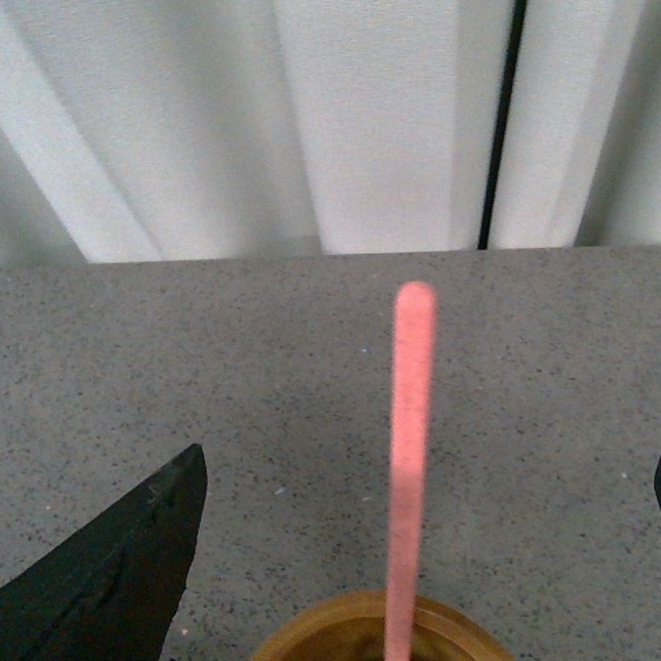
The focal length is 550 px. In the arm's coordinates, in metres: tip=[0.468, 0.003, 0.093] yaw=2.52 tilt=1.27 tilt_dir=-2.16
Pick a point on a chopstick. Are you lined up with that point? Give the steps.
Chopstick: pixel (409, 468)
Where the gripper would land if it went straight down: (420, 499)
Offset right in the image: about -0.002 m
Offset up in the image: about 0.005 m
Image right, in the arm's axes = (cos(yaw), sin(yaw)) = (cos(2.52), sin(2.52)) = (-0.813, 0.582)
Image up, in the arm's axes = (-sin(yaw), cos(yaw)) = (-0.582, -0.813)
Move = offset right * image right + offset up * image up = -0.002 * (-0.813, 0.582) + 0.005 * (-0.582, -0.813) = (-0.001, -0.005) m
Target = tip + move = (0.468, 0.003) + (-0.001, -0.005) = (0.467, -0.002) m
Length of the move = sqrt((-0.001)^2 + (-0.005)^2) = 0.005 m
Lined up (within 0.02 m)? 0.005 < 0.02, so yes
